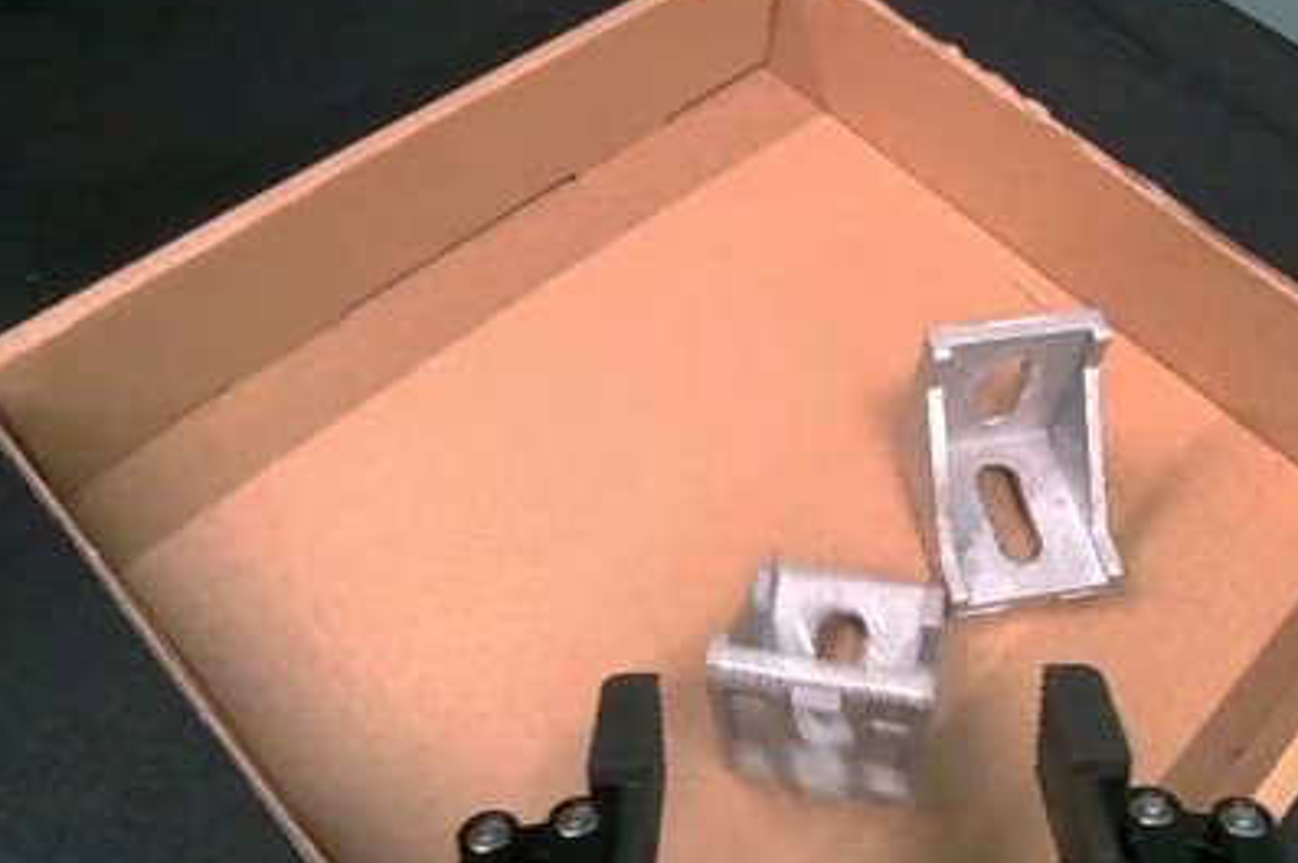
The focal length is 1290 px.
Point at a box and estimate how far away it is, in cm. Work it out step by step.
Pixel: (449, 433)
Edges: (301, 846), (1171, 203)
Span in pixels = √((1171 - 301)² + (846 - 203)²) = 1082 px
True span ≈ 20.6 cm
Distance = focal length × true span / span in pixels = 1290 × 20.6 / 1082 = 24.6 cm
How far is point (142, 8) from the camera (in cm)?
33.3
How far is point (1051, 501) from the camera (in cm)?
25.6
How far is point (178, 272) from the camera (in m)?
0.235
